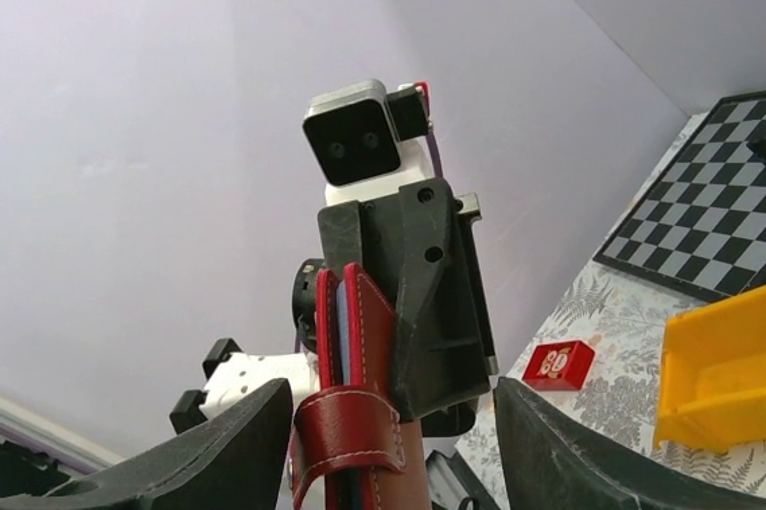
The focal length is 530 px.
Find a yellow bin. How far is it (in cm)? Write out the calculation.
Pixel: (745, 357)
Edge pixels: (741, 295), (741, 442)
Size in pixels = 442 - 295 = 147 px
Physical size ≈ 13.6 cm
Depth = focal length * physical size / size in pixels = 530 * 13.6 / 147 = 49.0 cm
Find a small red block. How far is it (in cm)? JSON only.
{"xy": [560, 366], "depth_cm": 76.2}
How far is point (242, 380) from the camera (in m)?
0.452
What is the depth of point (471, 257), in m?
0.256
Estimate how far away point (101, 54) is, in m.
0.735
